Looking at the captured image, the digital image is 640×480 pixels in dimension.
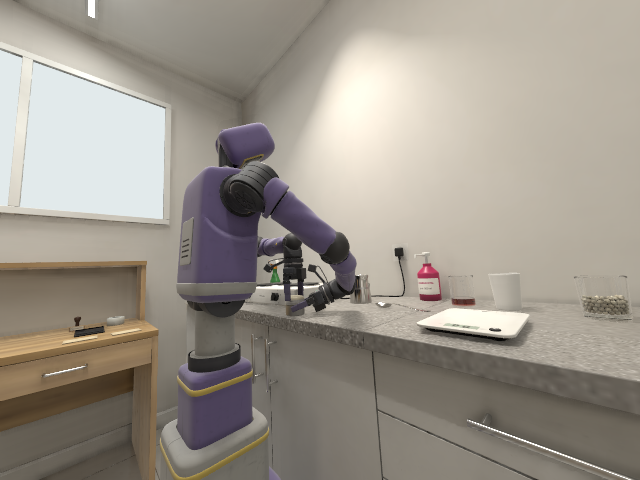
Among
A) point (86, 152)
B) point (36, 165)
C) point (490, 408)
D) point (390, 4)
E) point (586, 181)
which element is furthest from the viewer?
point (86, 152)

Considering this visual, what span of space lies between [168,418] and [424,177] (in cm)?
222.8

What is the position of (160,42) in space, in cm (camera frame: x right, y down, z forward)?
(-115.0, -142.5, 174.2)

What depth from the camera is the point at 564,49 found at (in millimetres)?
744

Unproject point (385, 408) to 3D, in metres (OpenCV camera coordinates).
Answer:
(0.143, 0.368, 0.527)

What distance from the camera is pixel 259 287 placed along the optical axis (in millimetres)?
1128

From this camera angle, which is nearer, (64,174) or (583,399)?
(583,399)

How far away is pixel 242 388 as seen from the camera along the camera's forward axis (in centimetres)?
57.0

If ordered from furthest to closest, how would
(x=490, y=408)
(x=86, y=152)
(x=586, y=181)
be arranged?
(x=86, y=152)
(x=586, y=181)
(x=490, y=408)

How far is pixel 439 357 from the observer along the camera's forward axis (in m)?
0.423

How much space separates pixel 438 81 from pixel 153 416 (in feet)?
6.555

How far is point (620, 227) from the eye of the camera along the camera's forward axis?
0.651m

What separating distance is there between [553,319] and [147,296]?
2100 millimetres

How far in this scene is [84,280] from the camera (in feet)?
4.897

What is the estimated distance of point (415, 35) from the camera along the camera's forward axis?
3.610 ft

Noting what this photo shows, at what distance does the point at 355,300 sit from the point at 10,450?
193.0cm

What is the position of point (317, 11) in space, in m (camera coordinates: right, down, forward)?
(-0.016, -1.508, 1.594)

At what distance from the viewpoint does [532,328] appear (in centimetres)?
48.9

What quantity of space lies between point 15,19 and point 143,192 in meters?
1.142

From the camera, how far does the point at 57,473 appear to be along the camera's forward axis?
4.284 ft

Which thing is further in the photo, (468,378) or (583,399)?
(468,378)

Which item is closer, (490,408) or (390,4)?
(490,408)

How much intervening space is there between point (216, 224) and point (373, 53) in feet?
4.224
